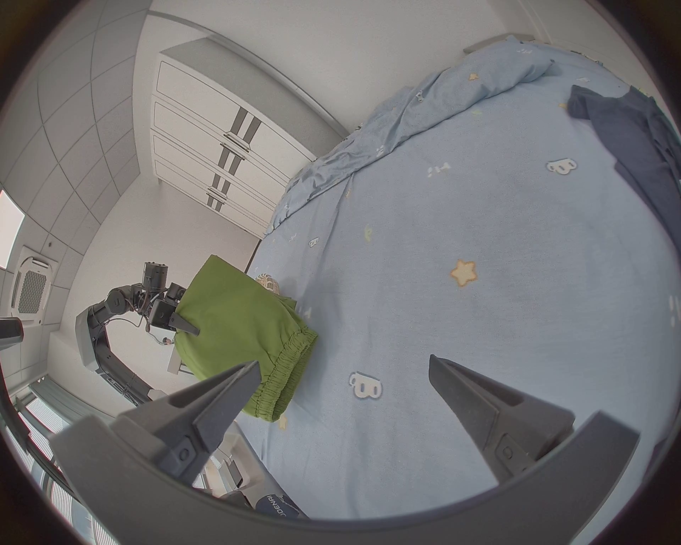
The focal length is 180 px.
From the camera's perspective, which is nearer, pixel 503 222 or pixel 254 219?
pixel 503 222

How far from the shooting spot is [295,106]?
1.115 m

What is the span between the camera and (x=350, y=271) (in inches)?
14.98

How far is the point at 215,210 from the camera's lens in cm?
202.0

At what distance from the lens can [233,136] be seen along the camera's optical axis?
1.078 m

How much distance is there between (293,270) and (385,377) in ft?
1.479

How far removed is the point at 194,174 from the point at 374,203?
2113 mm

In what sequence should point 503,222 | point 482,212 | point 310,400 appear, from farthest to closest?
point 310,400, point 482,212, point 503,222

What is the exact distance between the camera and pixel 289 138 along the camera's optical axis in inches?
42.17

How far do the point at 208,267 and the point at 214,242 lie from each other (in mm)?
2321

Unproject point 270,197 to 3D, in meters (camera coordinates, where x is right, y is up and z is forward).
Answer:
(-0.674, 0.736, 1.655)

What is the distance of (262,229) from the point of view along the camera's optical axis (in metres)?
2.217

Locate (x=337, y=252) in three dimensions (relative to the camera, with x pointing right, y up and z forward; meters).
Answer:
(-0.004, 0.052, 0.451)

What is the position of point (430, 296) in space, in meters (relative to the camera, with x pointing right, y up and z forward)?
(0.122, -0.031, 0.232)

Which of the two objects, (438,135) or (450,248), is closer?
(450,248)

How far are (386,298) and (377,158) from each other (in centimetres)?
48.7

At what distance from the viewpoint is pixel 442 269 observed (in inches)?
9.25

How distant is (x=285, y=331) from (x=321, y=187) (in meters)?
0.660

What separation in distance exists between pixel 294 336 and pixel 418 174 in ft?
1.381

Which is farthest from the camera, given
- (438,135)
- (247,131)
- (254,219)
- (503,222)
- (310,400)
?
(254,219)

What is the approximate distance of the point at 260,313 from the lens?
0.313 meters

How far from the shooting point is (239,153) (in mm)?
1220

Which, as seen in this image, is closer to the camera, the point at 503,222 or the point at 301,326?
the point at 503,222
